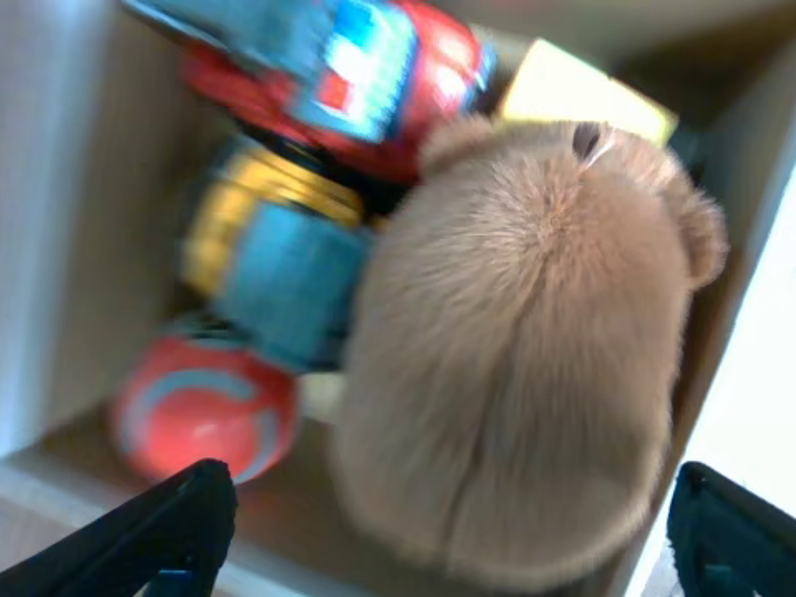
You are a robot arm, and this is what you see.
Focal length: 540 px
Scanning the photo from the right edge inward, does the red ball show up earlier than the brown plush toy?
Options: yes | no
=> no
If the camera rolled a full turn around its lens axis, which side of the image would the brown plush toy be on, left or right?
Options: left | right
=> right
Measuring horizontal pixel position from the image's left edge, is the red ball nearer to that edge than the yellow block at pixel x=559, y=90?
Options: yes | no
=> yes
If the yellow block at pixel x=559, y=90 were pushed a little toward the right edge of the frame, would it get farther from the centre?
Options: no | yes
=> yes
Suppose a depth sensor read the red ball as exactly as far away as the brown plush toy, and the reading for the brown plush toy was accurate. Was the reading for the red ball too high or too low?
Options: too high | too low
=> too low
